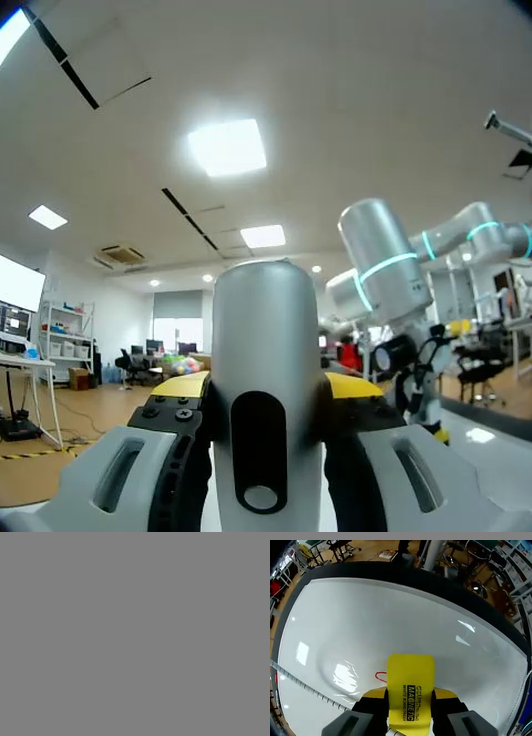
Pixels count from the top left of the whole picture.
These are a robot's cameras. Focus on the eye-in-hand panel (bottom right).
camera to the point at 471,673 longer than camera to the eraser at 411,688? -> Yes
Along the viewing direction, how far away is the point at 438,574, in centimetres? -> I'd say 19.2 cm.
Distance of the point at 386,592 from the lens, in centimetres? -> It's 17.0 cm away.
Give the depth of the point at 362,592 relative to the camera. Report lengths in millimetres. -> I'd estimate 170 mm.
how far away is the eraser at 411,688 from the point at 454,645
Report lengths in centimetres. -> Close to 10.6 cm.
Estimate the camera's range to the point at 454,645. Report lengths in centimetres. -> Its depth is about 14.8 cm.
